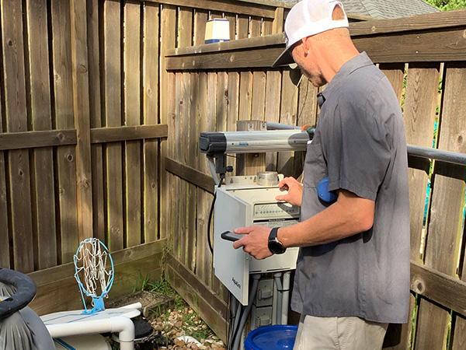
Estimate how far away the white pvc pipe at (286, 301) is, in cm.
265.6
